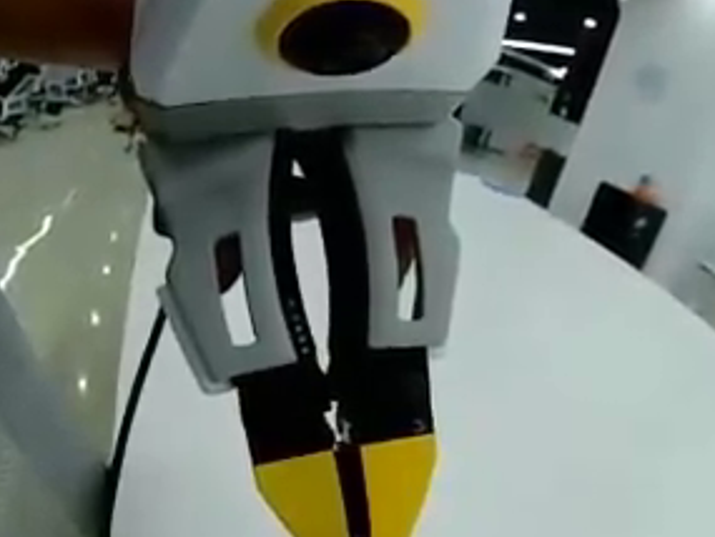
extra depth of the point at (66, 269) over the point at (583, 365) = 1.72 metres
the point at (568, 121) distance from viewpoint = 3.91 metres
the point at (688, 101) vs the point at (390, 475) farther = the point at (688, 101)
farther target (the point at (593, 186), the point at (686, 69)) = the point at (593, 186)
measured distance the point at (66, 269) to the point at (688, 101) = 3.19 metres
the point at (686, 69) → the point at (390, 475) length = 2.96 metres
